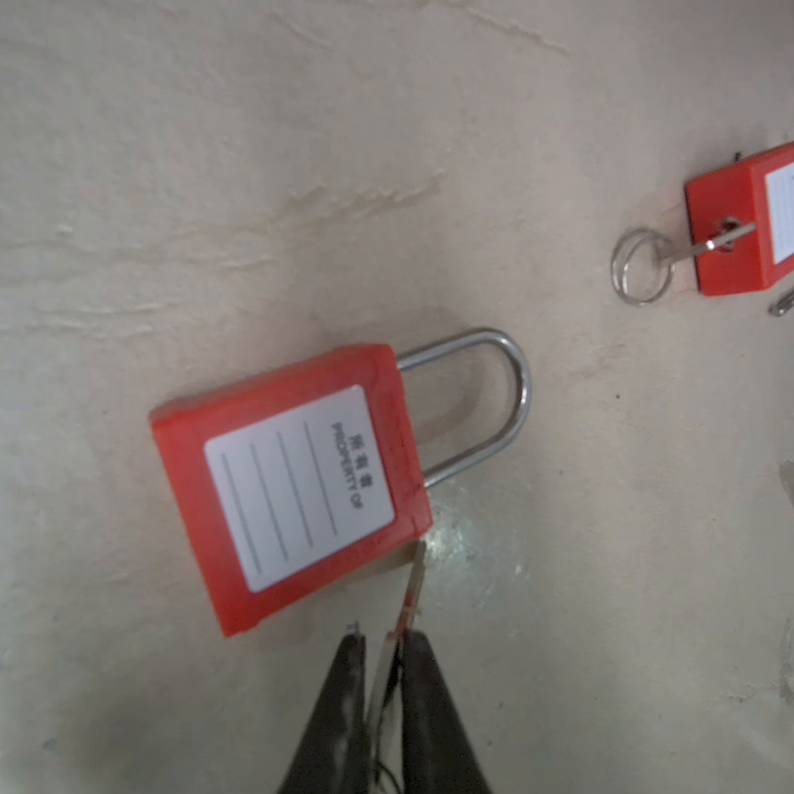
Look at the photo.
vertical error from the gripper's centerline to the padlock seen at (x=292, y=461), wrist view: up 4.0cm
the padlock seen at (x=292, y=461) forward separation from the jaw tips along the gripper's axis: 0.9cm
the padlock seen at (x=292, y=461) sideways correction: left 1.5cm
